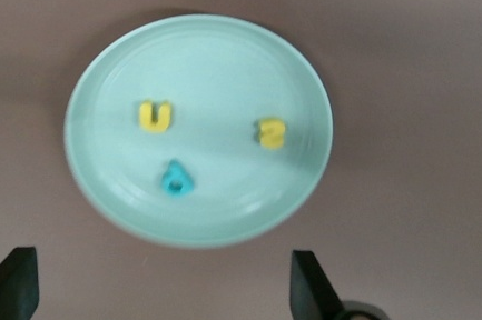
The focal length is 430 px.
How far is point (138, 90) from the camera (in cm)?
32.6
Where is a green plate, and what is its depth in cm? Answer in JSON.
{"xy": [199, 57], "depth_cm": 31.6}
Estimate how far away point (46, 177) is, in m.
0.366
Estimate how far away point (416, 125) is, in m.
0.351
